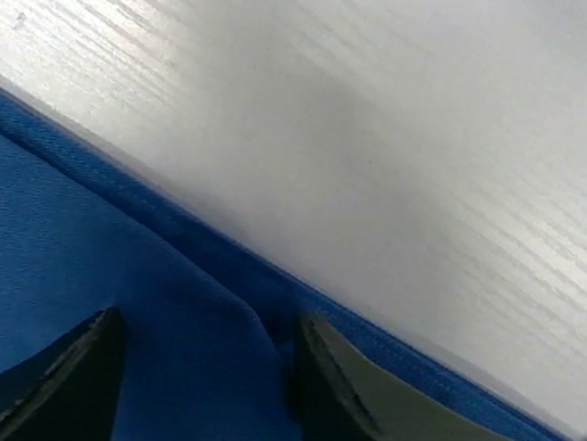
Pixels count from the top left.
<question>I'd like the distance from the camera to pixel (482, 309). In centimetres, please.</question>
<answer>roughly 16.4cm</answer>
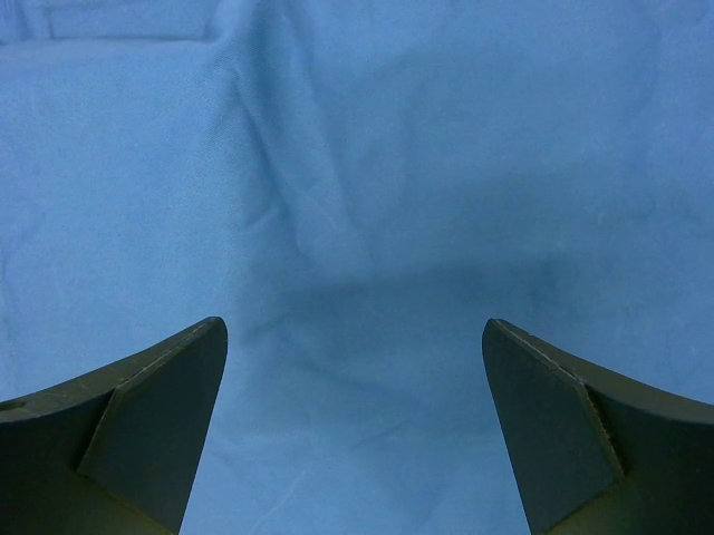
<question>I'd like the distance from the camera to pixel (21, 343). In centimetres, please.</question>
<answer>roughly 22.1cm</answer>
